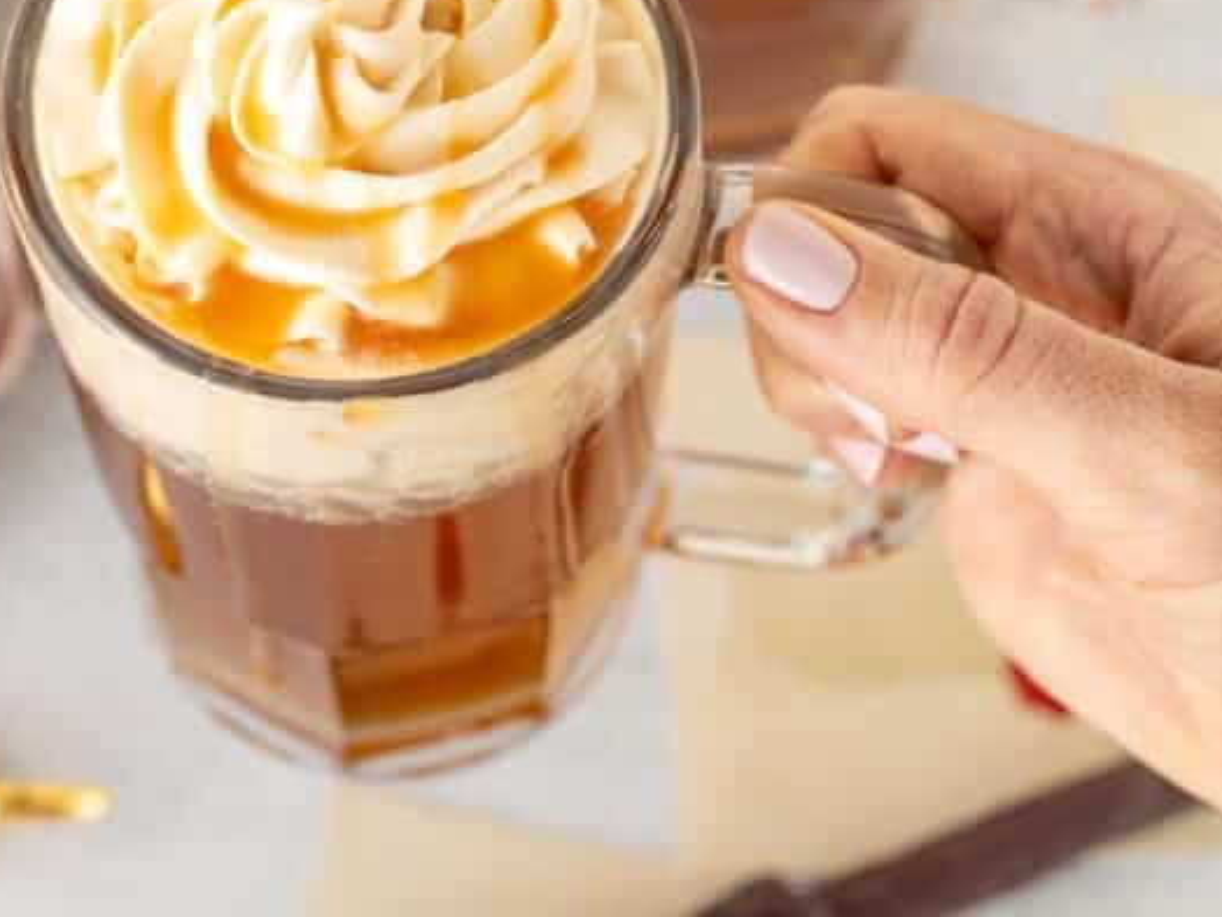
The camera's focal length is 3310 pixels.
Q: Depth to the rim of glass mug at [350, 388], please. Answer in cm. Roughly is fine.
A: 38
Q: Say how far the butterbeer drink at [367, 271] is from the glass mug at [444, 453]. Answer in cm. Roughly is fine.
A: 3
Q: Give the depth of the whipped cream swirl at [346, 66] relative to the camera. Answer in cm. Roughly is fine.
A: 38
